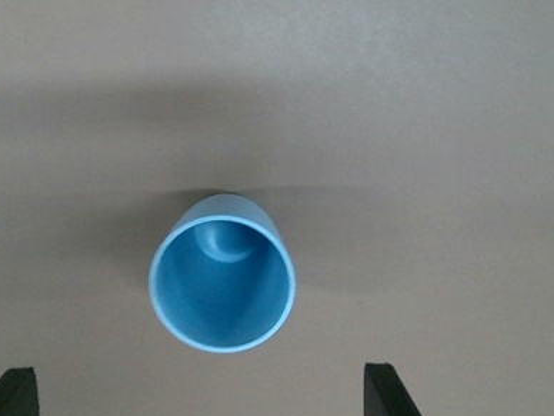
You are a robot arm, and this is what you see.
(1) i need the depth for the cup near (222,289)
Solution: around 37.9 cm
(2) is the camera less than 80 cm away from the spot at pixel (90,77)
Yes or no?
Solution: yes
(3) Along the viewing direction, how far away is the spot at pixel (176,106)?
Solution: around 37.8 cm
